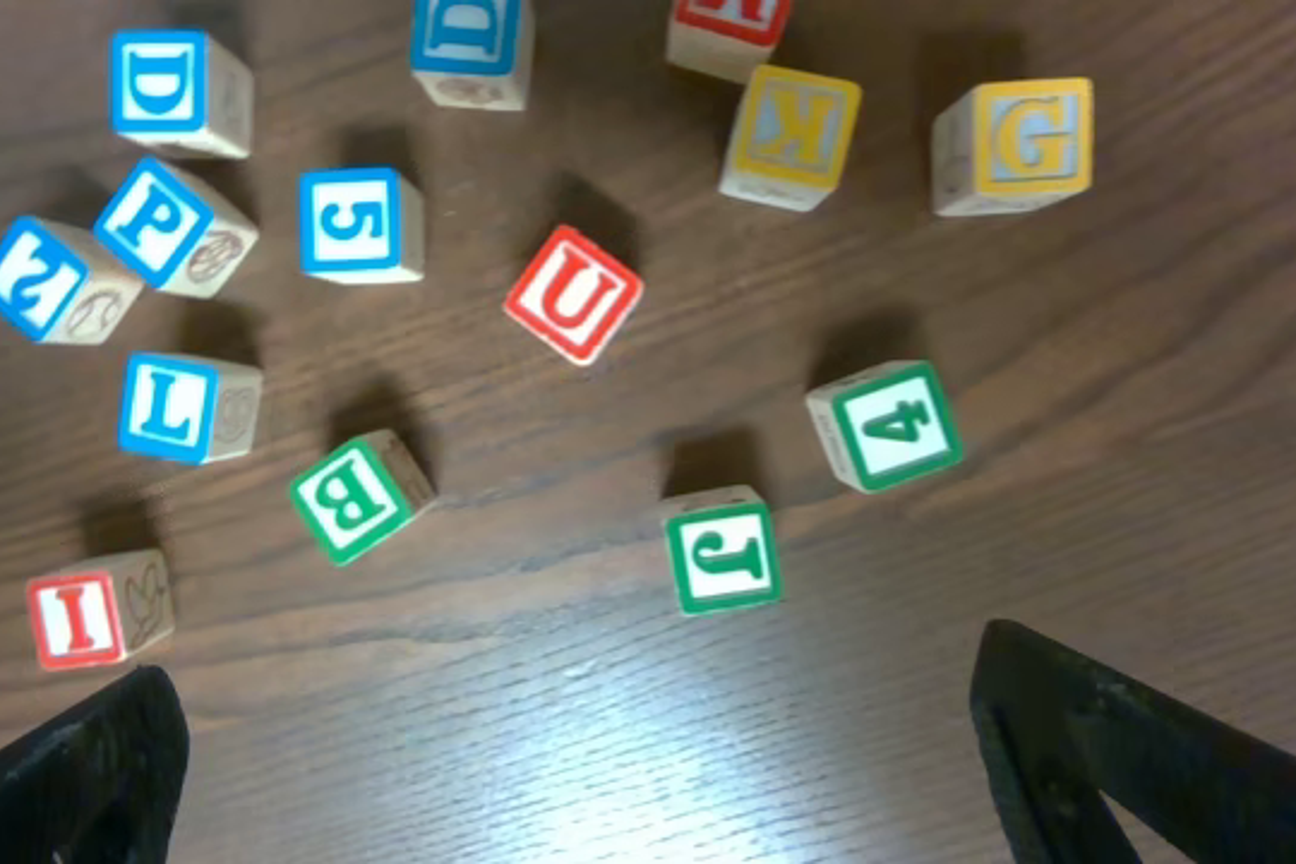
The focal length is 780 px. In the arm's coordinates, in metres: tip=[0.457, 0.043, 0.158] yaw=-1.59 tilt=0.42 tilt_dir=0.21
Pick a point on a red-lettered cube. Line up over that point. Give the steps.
Red-lettered cube: at (577, 291)
Going straight down, the gripper lands at: (603, 523)
Error right in the picture ~ -0.006 m
Error up in the picture ~ 0.071 m
Picture right, in the arm's axes = (cos(yaw), sin(yaw)) = (cos(-1.59), sin(-1.59)) = (-0.019, -1.000)
Picture up, in the arm's axes = (-sin(yaw), cos(yaw)) = (1.000, -0.019)
Move = error right * picture right + error up * picture up = -0.006 * (-0.019, -1.000) + 0.071 * (1.000, -0.019) = (0.071, 0.005) m
Target = tip + move = (0.457, 0.043) + (0.071, 0.005) = (0.528, 0.048) m
Distance to move = sqrt(0.071**2 + 0.005**2) = 0.071 m
Already lined up (within 0.02 m)? 0.071 >= 0.02, so no
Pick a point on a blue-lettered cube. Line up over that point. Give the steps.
Blue-lettered cube: at (188, 394)
Going straight down, the gripper lands at: (603, 523)
Error right in the picture ~ -0.126 m
Error up in the picture ~ 0.042 m
Picture right, in the arm's axes = (cos(yaw), sin(yaw)) = (cos(-1.59), sin(-1.59)) = (-0.019, -1.000)
Picture up, in the arm's axes = (-sin(yaw), cos(yaw)) = (1.000, -0.019)
Move = error right * picture right + error up * picture up = -0.126 * (-0.019, -1.000) + 0.042 * (1.000, -0.019) = (0.044, 0.125) m
Target = tip + move = (0.457, 0.043) + (0.044, 0.125) = (0.501, 0.168) m
Distance to move = sqrt(0.044**2 + 0.125**2) = 0.133 m
Already lined up (within 0.02 m)? 0.133 >= 0.02, so no
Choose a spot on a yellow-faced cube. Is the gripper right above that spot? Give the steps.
Yellow-faced cube: at (1016, 130)
Going straight down, the gripper lands at: (603, 523)
Error right in the picture ~ 0.114 m
Error up in the picture ~ 0.114 m
Picture right, in the arm's axes = (cos(yaw), sin(yaw)) = (cos(-1.59), sin(-1.59)) = (-0.019, -1.000)
Picture up, in the arm's axes = (-sin(yaw), cos(yaw)) = (1.000, -0.019)
Move = error right * picture right + error up * picture up = 0.114 * (-0.019, -1.000) + 0.114 * (1.000, -0.019) = (0.112, -0.116) m
Target = tip + move = (0.457, 0.043) + (0.112, -0.116) = (0.569, -0.073) m
Distance to move = sqrt(0.112**2 + (-0.116)**2) = 0.161 m
Lined up (within 0.02 m)? 0.161 >= 0.02, so no
